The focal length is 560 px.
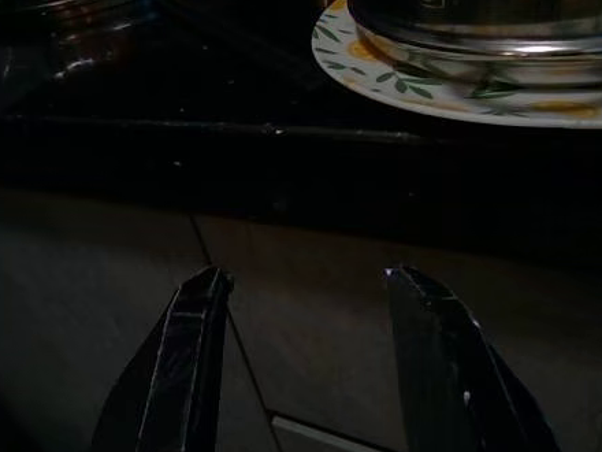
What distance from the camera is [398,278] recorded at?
0.105 meters

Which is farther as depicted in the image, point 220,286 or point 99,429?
point 220,286

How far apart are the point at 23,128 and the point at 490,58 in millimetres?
212

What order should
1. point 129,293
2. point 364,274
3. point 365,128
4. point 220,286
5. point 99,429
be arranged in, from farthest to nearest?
point 129,293 > point 364,274 > point 365,128 > point 220,286 > point 99,429

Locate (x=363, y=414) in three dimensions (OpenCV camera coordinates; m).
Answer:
(0.035, 0.107, 0.321)

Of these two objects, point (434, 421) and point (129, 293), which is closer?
point (434, 421)

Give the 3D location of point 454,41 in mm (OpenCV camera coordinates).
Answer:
(46, -56, 170)

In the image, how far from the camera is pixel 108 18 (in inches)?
14.17

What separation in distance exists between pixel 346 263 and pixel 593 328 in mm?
97

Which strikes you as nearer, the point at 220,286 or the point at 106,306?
the point at 220,286

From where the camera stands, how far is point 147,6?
354 millimetres

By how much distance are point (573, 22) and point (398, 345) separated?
106mm

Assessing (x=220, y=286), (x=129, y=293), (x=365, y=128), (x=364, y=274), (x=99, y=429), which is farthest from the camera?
(x=129, y=293)

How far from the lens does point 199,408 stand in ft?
0.232

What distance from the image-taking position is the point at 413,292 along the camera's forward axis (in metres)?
0.097

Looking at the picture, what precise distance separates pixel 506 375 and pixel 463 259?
0.140 metres

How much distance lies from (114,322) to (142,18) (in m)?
0.209

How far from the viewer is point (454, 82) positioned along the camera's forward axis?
0.578 feet

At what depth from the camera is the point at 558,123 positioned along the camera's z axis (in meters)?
0.145

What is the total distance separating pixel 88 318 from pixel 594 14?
37.2cm

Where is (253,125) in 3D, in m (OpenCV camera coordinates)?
(-0.017, -0.037, 0.201)

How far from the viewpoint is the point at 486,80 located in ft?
0.557

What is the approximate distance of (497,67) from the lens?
0.166 meters
